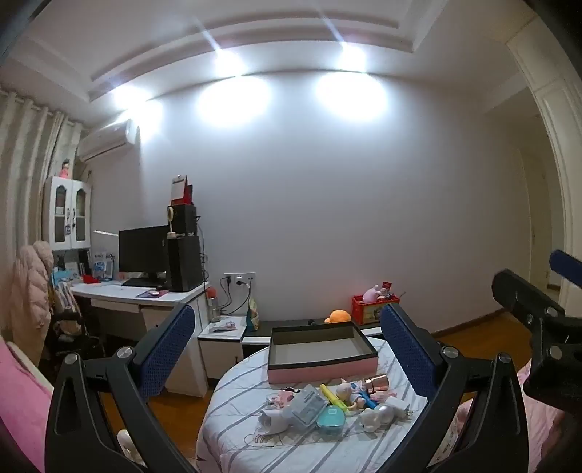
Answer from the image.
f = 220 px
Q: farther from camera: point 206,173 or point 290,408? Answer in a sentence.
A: Ranking point 206,173 and point 290,408 by depth, the farther comes out as point 206,173.
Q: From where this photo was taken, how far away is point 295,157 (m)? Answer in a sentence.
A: Looking through the camera, point 295,157 is about 1.65 m away.
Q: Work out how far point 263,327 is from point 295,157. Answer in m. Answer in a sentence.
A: The straight-line distance between point 263,327 and point 295,157 is 1.30 m.
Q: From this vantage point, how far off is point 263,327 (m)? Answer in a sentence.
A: The estimated depth of point 263,327 from the camera is 1.55 m.
